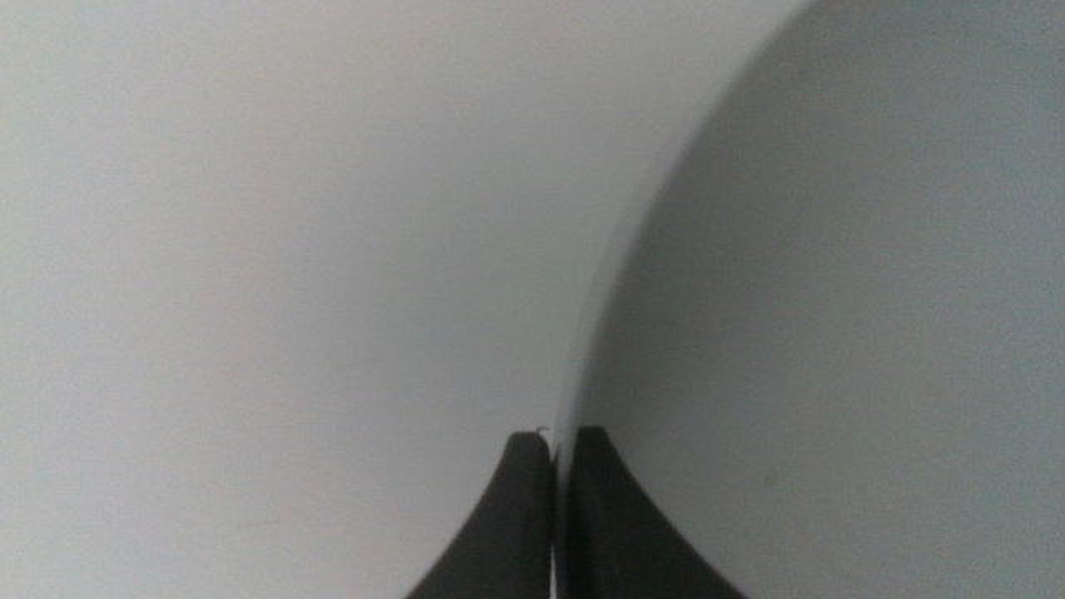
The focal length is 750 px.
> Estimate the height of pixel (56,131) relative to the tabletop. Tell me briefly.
It's 0.0 inches up.
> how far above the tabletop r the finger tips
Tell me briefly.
The tips are 2.9 inches up.
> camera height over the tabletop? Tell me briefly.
It's 7.3 inches up.
